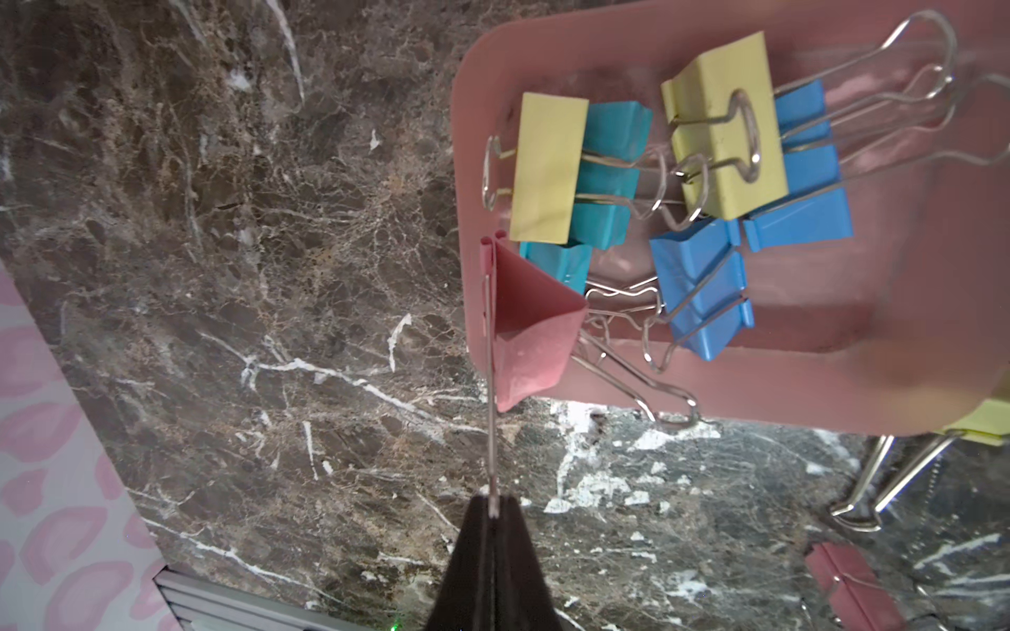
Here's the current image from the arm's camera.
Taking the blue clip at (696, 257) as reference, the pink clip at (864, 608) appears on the right side in the photo.
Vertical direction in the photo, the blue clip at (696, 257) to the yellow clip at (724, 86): up.
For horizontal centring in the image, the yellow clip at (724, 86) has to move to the left.
